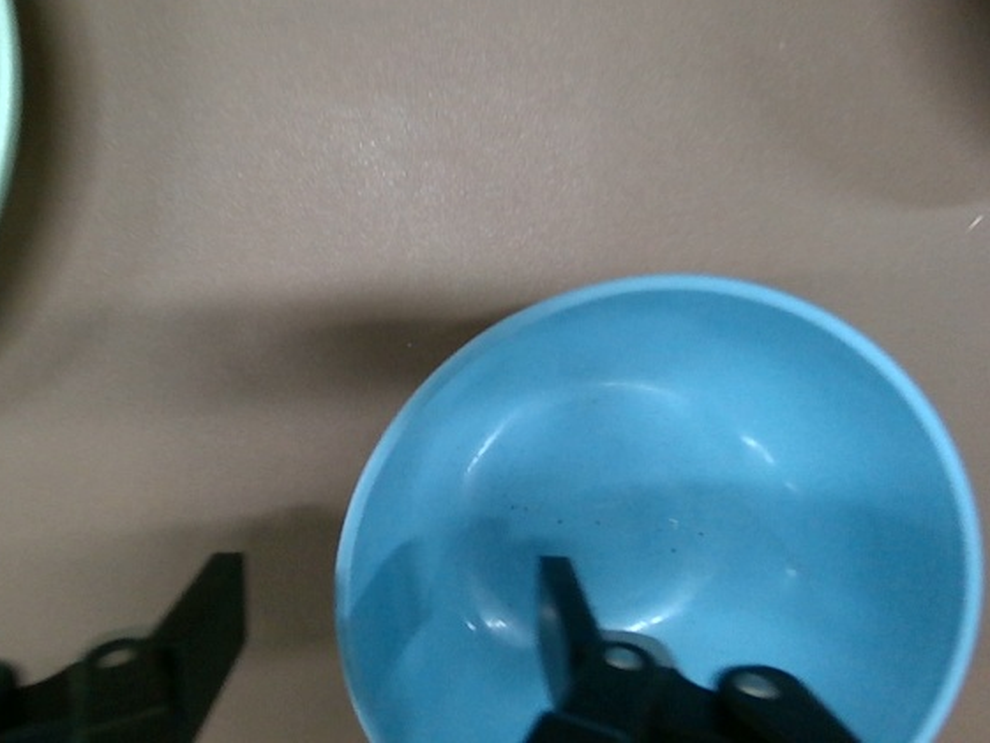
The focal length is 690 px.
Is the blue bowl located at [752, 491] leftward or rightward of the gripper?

right

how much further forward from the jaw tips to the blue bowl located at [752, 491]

1.1 cm

